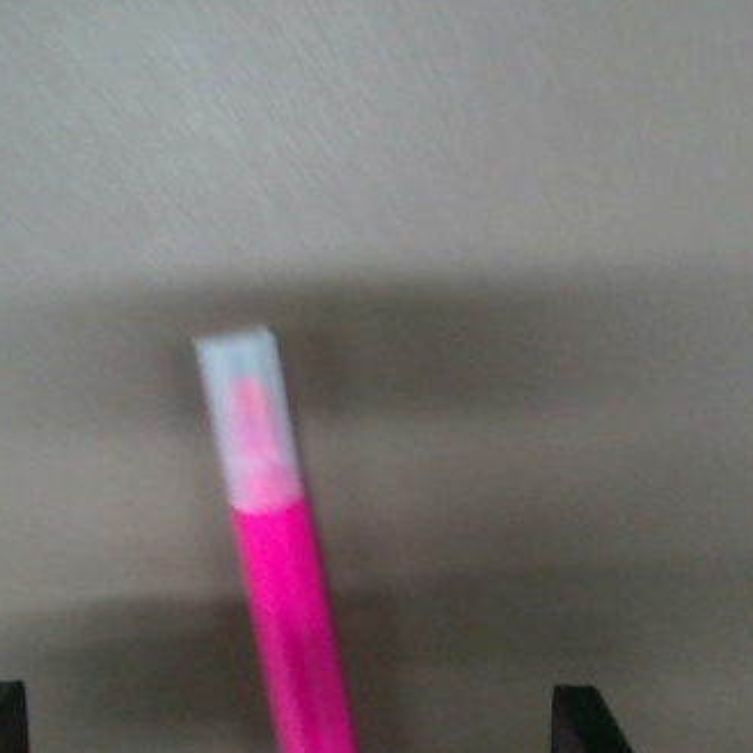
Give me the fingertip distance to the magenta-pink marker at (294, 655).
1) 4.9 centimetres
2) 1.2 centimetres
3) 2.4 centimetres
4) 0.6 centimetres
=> 3) 2.4 centimetres
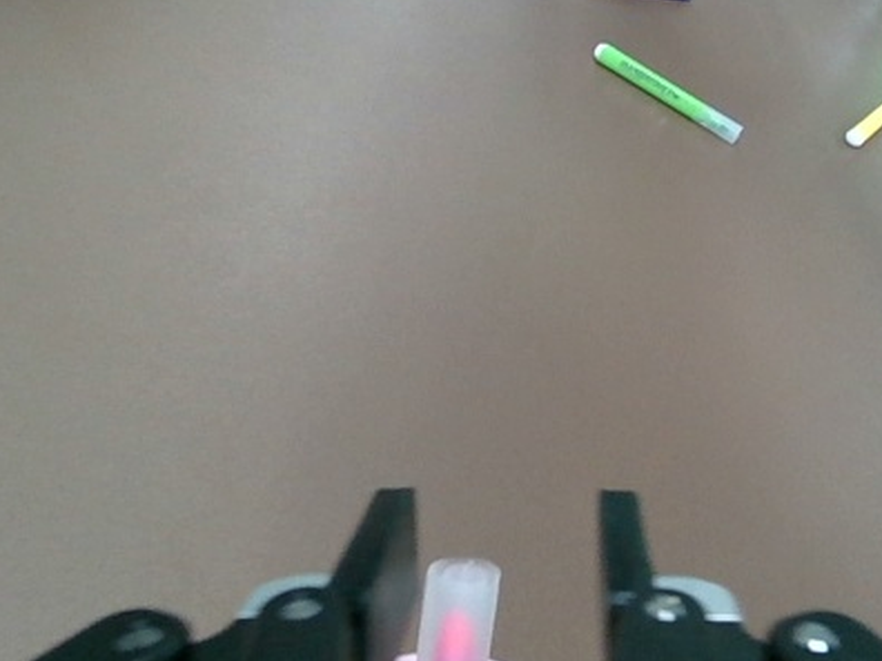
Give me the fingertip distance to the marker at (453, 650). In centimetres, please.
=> 2.2 centimetres
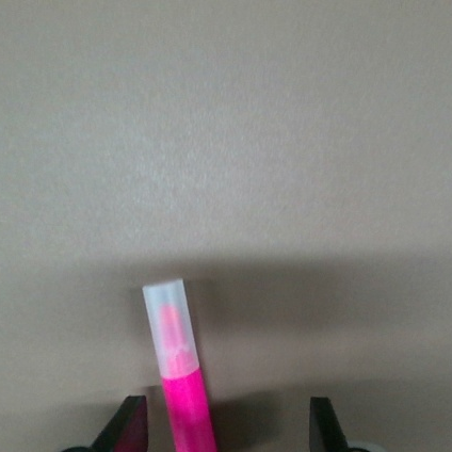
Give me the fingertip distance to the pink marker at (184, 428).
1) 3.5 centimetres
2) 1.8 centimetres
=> 2) 1.8 centimetres
